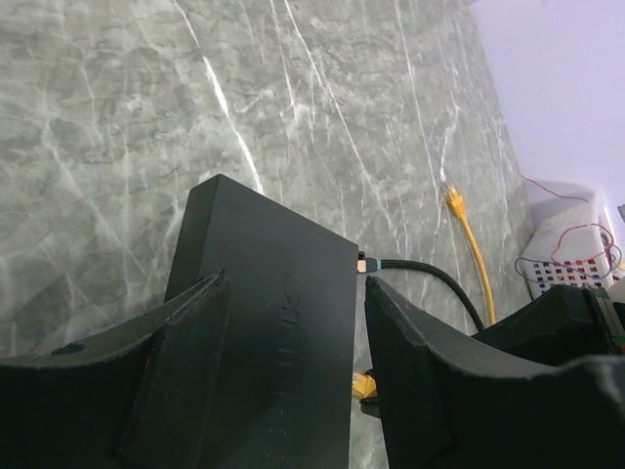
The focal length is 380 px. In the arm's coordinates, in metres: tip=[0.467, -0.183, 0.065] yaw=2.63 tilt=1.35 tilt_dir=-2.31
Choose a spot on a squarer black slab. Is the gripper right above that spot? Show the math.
Squarer black slab: pixel (278, 412)
Where the gripper would land: (258, 291)
Error right in the image ≈ 0.016 m
Error up in the image ≈ -0.048 m
Image right, in the arm's axes = (cos(yaw), sin(yaw)) = (cos(2.63), sin(2.63)) = (-0.872, 0.490)
Image up, in the arm's axes = (-sin(yaw), cos(yaw)) = (-0.490, -0.872)
Move = error right × image right + error up × image up = 0.016 × (-0.872, 0.490) + (-0.048) × (-0.490, -0.872) = (0.010, 0.050) m
Goal = tip + move = (0.467, -0.183) + (0.010, 0.050) = (0.477, -0.133) m
Distance to move = √(0.010² + 0.050²) = 0.051 m
Lined up (within 0.02 m)? 0.051 ≥ 0.02, so no
